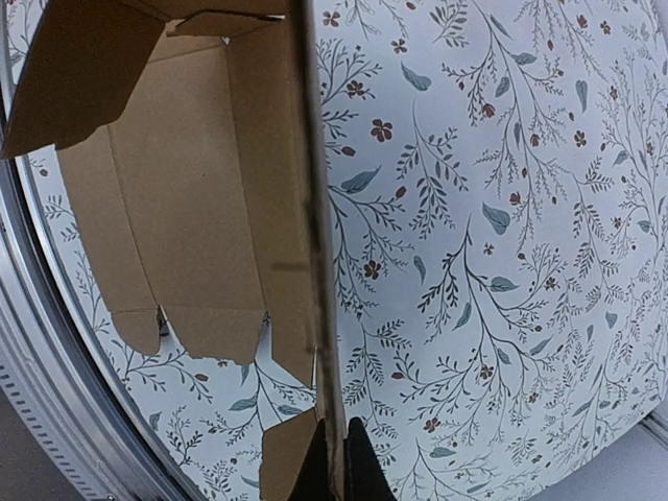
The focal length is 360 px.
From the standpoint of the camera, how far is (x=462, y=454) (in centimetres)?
33.7

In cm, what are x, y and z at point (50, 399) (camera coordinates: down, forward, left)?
(15.1, 25.5, 28.6)

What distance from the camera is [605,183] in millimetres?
287

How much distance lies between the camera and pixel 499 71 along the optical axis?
24.9cm

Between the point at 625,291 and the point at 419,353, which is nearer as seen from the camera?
the point at 419,353

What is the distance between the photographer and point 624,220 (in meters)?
0.302

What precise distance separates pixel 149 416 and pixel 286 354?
15.5 cm

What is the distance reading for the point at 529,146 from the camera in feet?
0.877

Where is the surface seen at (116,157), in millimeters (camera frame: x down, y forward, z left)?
(-62, 205, 148)

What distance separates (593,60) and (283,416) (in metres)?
0.457

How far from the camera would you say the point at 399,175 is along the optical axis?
0.258 metres

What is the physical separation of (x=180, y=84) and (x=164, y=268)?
128 mm

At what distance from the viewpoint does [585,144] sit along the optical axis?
275 millimetres

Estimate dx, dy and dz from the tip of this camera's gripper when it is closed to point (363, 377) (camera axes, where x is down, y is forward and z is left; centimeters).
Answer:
(5.8, 19.9, -2.3)

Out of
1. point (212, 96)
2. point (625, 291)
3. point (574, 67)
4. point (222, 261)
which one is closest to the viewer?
point (212, 96)

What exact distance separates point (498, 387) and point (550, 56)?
0.326 metres

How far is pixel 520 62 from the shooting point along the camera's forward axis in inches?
9.82

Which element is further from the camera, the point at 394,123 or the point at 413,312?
the point at 413,312

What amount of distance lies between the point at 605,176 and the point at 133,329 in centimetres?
46.3

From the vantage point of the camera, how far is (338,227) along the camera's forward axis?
260mm

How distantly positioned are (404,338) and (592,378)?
0.934 ft

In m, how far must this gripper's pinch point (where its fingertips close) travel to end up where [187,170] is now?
0.185

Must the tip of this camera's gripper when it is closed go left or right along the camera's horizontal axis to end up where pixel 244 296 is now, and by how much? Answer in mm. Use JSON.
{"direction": "left", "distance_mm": 65}

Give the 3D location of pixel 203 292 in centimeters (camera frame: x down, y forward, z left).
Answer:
(3.2, 24.5, 9.6)

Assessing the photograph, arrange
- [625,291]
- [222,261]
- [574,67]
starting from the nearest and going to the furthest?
1. [222,261]
2. [574,67]
3. [625,291]

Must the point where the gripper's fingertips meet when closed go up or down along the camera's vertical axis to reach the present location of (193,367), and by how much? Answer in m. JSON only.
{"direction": "down", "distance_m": 0.047}

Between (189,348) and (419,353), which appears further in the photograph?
(419,353)
